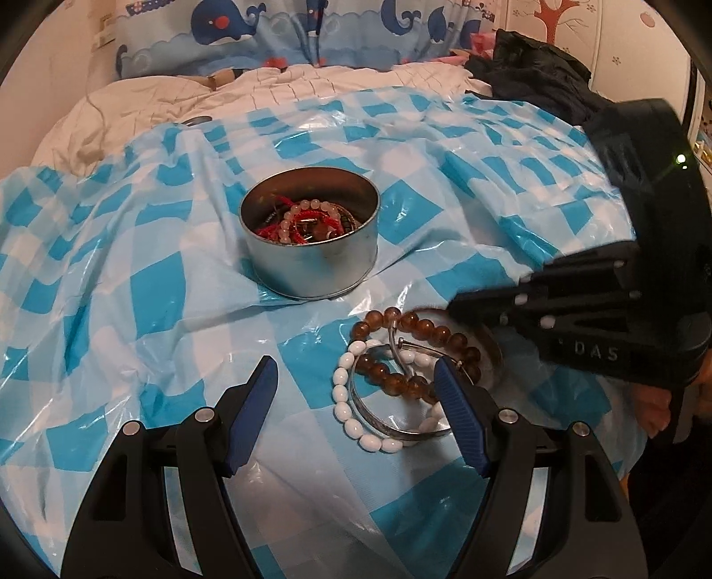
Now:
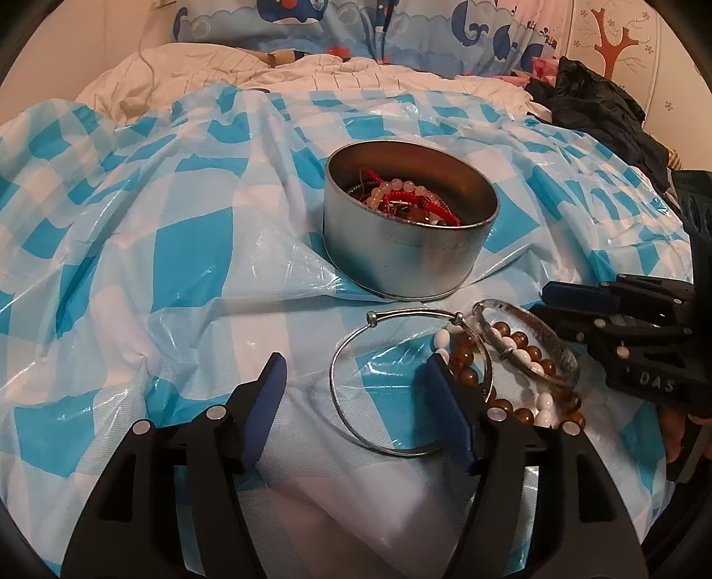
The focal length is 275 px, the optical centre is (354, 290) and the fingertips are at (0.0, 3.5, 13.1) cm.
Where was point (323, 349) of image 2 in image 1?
[255, 345]
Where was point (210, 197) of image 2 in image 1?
[164, 243]
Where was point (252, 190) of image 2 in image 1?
[196, 230]
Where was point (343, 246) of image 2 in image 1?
[263, 267]
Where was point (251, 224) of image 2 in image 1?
[195, 261]
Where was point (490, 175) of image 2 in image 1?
[395, 173]
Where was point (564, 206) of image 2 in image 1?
[474, 184]
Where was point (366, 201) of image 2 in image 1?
[280, 225]
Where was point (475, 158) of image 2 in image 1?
[387, 158]
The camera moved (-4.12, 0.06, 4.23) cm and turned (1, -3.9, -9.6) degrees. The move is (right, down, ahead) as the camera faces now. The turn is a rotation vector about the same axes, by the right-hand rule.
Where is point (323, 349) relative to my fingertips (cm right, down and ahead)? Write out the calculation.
Match in image 1: (255, 345)
Lens distortion: too large to triangulate
Depth by eye ≈ 12.1 cm
Right of the camera = (x - centre x) × depth / focal length = (323 - 354) × 12.1 / 275 = -1.4 cm
Down from the camera = (y - centre y) × depth / focal length = (349 - 290) × 12.1 / 275 = 2.6 cm
Offset = (right, down, depth) - fingertips = (-1.4, 2.6, 12.1) - (0.0, 3.5, 13.1) = (-1.4, -0.9, -1.0) cm
If I closed now, would that point be between the fingertips? maybe
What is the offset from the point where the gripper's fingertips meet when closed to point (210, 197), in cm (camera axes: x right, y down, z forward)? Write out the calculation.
Match in image 1: (164, 243)
Lens distortion: too large to triangulate
Depth by eye ≈ 14.8 cm
Right of the camera ≈ -9.0 cm
Down from the camera ≈ -5.8 cm
Offset = (right, down, depth) - fingertips = (-9.0, -5.8, 14.8) - (0.0, 3.5, 13.1) = (-9.0, -9.3, 1.7) cm
If I closed now, would that point be between the fingertips? no
